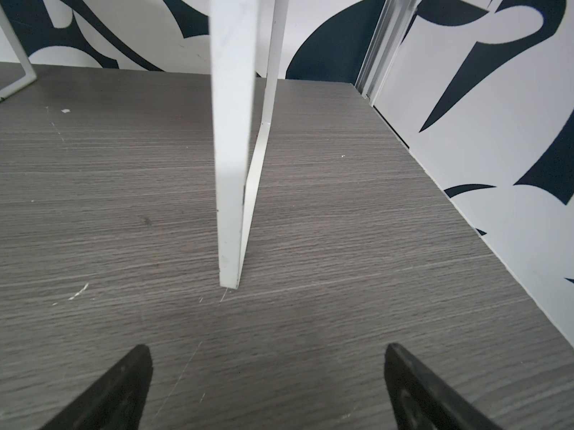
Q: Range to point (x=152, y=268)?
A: 0.160 meters
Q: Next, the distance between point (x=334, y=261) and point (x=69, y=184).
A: 0.227 meters
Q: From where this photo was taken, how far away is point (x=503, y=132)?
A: 0.289 meters
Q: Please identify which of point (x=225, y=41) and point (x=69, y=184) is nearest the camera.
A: point (x=225, y=41)
